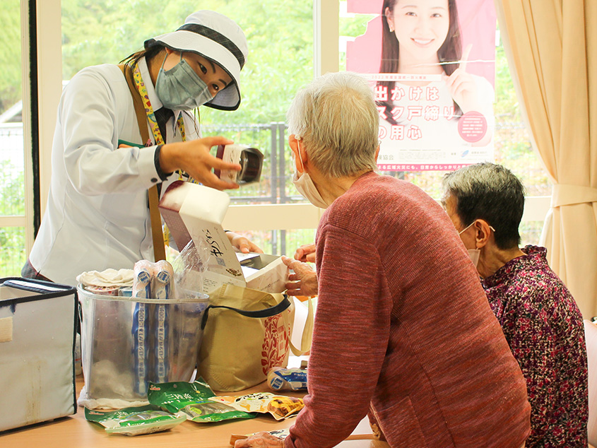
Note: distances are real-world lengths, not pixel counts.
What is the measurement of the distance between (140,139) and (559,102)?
2.07 m

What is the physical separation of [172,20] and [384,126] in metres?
1.09

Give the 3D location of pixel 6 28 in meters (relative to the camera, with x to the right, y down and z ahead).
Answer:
(-1.26, -0.84, 2.83)

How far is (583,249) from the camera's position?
2.97 meters

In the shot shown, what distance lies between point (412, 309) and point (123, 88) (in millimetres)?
1057

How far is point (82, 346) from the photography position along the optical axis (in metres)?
1.42

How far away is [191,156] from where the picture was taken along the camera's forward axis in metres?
1.38

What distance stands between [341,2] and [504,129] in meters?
1.01

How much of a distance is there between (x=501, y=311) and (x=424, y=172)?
1.79 metres

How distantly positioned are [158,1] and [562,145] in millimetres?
1947

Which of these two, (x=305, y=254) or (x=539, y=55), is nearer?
(x=305, y=254)

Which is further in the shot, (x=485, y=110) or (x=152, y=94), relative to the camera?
(x=485, y=110)

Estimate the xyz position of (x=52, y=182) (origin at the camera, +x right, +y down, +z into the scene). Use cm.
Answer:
(-69, -12, 184)

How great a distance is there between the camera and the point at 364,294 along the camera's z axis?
3.47 ft

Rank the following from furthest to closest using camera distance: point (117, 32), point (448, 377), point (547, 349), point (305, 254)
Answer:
point (117, 32), point (305, 254), point (547, 349), point (448, 377)

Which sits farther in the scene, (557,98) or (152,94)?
(557,98)

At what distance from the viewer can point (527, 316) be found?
1416 mm

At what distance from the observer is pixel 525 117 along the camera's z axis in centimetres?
304

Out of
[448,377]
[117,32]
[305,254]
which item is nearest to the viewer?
[448,377]

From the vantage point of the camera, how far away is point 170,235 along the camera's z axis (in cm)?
189

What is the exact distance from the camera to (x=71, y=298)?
129 centimetres

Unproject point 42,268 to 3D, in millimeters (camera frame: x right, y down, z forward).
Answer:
(-701, 121, 1798)

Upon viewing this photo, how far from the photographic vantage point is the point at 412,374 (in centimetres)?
110
